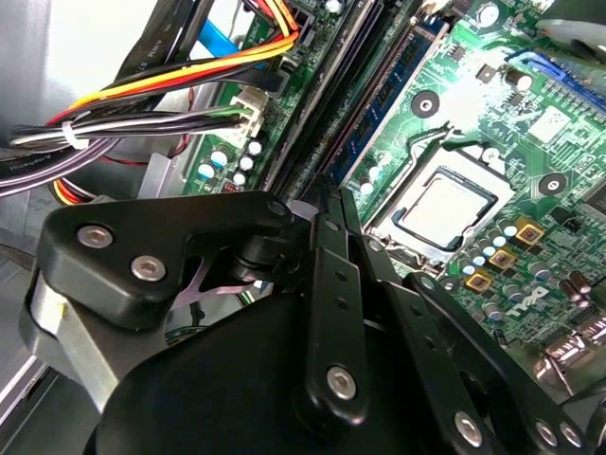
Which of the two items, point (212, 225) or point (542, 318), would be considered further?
point (542, 318)

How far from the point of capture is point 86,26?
174mm

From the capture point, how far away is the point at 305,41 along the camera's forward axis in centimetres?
13.4

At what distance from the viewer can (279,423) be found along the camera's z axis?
0.06 metres

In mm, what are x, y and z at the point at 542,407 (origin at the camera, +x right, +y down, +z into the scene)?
(56, 43, 86)

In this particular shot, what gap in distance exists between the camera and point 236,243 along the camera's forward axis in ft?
0.35

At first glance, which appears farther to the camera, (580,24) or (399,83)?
(399,83)

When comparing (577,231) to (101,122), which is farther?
(577,231)

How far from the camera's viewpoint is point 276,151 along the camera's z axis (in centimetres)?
16.9

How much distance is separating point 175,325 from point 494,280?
210 millimetres

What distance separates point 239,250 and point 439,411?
66 mm

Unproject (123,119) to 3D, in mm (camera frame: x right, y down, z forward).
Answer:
(-58, -34, 122)

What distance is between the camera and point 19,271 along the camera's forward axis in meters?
0.15

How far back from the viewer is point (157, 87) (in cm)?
11.6

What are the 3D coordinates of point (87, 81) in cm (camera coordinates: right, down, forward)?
(-10.8, -7.2, 18.7)

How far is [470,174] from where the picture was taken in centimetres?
17.3

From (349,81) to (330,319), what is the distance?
11.1 cm

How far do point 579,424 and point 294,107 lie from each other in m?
0.20

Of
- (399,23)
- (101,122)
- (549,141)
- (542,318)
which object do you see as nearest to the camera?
(101,122)

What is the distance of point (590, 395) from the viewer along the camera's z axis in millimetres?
178

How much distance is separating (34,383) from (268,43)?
0.589 feet

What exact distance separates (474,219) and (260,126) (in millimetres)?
113

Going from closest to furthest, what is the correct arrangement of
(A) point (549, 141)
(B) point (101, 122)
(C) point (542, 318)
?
1. (B) point (101, 122)
2. (A) point (549, 141)
3. (C) point (542, 318)
